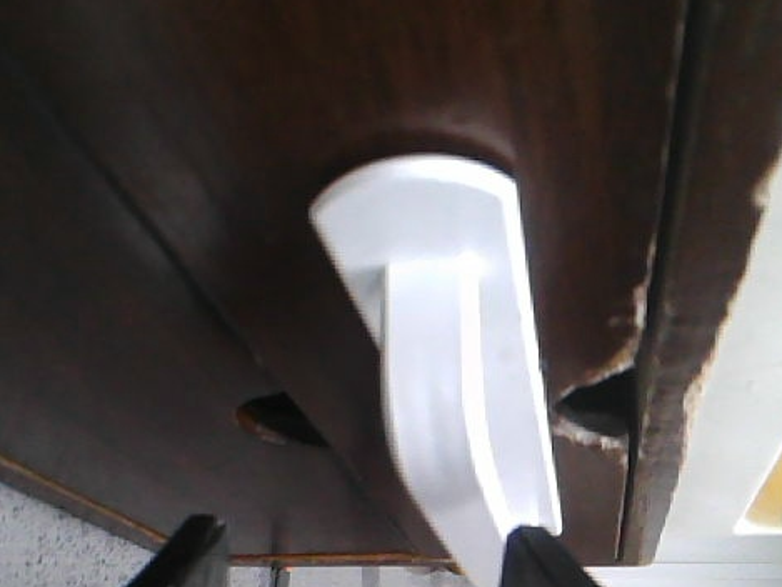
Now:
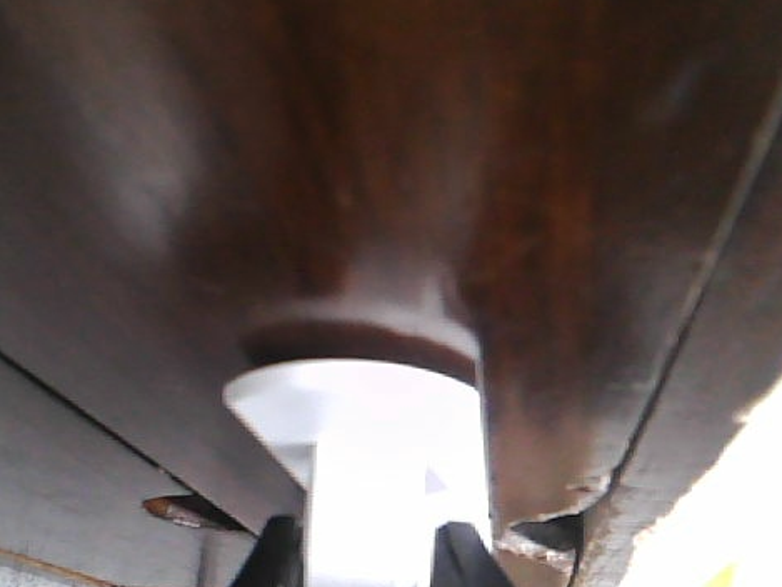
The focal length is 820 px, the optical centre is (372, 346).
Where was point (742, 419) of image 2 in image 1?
[762, 202]
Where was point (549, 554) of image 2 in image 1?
[604, 441]
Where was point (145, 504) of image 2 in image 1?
[238, 413]
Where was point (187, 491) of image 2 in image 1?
[275, 388]
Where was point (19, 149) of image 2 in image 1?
out of view
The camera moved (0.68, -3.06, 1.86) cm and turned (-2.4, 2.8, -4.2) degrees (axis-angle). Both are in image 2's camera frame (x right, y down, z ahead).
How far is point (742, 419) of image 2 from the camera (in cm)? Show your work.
Same point in image 1: (762, 202)
Lens distortion: small
Without the rotation = (762, 202) rotated by (2.4, -2.8, 4.2) degrees = (727, 197)
Shift in y = 197 − 419 = -222 px
Pixels from centre = 197 − 346 = -149 px
Depth = (focal length × move down − pixels from centre × move ahead) / shift = (820 × (-3.06) − (-149) × 1.86) / (-222) = (-2509.2 − (-277.14)) / (-222) = -2232.06 / (-222) = 10.1 cm
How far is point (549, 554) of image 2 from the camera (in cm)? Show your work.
Same point in image 1: (604, 441)
Lens distortion: small
Without the rotation = (604, 441) rotated by (2.4, -2.8, 4.2) degrees = (554, 420)
Shift in y = 420 − 554 = -134 px
Pixels from centre = 420 − 346 = 74 px
Depth = (focal length × move down − pixels from centre × move ahead) / shift = (820 × (-3.06) − 74 × 1.86) / (-134) = (-2509.2 − 137.64) / (-134) = -2646.84 / (-134) = 19.8 cm
